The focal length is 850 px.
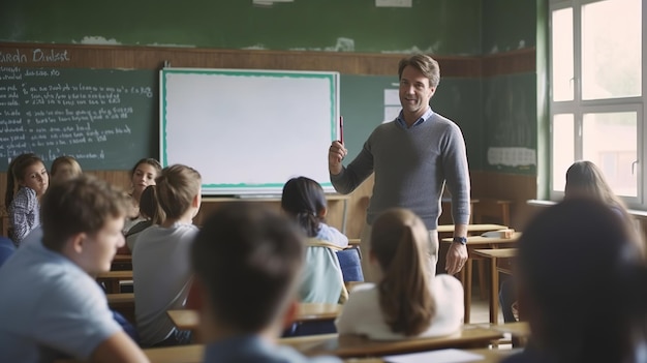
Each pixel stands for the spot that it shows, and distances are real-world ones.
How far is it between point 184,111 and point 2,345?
4.99 m

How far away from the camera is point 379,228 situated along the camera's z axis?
2428mm

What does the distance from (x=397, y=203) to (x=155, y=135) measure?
11.7 feet

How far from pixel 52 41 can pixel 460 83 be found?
360 cm

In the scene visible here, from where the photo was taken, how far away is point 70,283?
2014 mm

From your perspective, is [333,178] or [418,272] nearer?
[418,272]

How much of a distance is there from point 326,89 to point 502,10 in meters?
1.74

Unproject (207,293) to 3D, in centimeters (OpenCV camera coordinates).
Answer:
(-17, 17, 126)

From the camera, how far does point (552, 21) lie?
23.0ft

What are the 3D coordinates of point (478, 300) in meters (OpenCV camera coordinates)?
(1.30, 1.00, 7.12)

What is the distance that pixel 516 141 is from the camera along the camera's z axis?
7.38 meters

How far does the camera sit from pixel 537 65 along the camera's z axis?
7051mm

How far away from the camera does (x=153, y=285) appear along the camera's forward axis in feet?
10.4

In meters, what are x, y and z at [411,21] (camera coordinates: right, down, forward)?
(0.80, -1.45, 7.68)

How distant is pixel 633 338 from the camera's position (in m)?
1.07

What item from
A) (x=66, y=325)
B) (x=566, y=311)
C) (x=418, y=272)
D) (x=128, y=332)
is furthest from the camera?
(x=128, y=332)

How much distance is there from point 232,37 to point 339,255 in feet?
12.4

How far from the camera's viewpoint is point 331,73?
7375mm

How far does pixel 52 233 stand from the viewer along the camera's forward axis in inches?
83.1

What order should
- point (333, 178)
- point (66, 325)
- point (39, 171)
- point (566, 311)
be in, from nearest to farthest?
point (566, 311) < point (66, 325) < point (333, 178) < point (39, 171)

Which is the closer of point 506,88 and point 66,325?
point 66,325

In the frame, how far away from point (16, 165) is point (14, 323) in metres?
3.25

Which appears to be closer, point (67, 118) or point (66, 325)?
point (66, 325)
